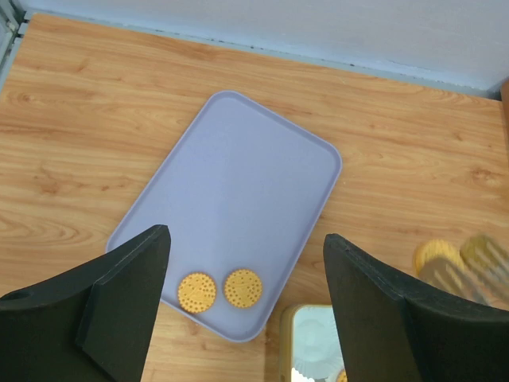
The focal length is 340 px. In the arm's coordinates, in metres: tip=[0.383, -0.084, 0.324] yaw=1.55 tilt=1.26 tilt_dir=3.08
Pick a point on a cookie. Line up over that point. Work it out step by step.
Cookie: pixel (197, 290)
Where the gripper would land: (215, 298)
Offset right in the picture ≈ -0.023 m
Offset up in the picture ≈ 0.008 m
Picture right, in the arm's axes = (cos(yaw), sin(yaw)) = (cos(1.55), sin(1.55)) = (0.021, 1.000)
Picture up, in the arm's axes = (-sin(yaw), cos(yaw)) = (-1.000, 0.021)
Move = offset right × picture right + offset up × picture up = -0.023 × (0.021, 1.000) + 0.008 × (-1.000, 0.021) = (-0.008, -0.023) m
Target = tip + move = (0.383, -0.084) + (-0.008, -0.023) = (0.375, -0.107) m
Distance to move = √((-0.008)² + (-0.023)²) = 0.024 m
Already lined up (within 0.02 m)? 0.024 ≥ 0.02, so no
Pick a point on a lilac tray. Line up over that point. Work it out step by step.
Lilac tray: pixel (237, 190)
Where the gripper would land: (215, 298)
Offset right in the picture ≈ 0.022 m
Offset up in the picture ≈ 0.144 m
Picture right, in the arm's axes = (cos(yaw), sin(yaw)) = (cos(1.55), sin(1.55)) = (0.021, 1.000)
Picture up, in the arm's axes = (-sin(yaw), cos(yaw)) = (-1.000, 0.021)
Move = offset right × picture right + offset up × picture up = 0.022 × (0.021, 1.000) + 0.144 × (-1.000, 0.021) = (-0.144, 0.025) m
Target = tip + move = (0.383, -0.084) + (-0.144, 0.025) = (0.239, -0.059) m
Distance to move = √((-0.144)² + 0.025²) = 0.146 m
Already lined up (within 0.02 m)? 0.146 ≥ 0.02, so no
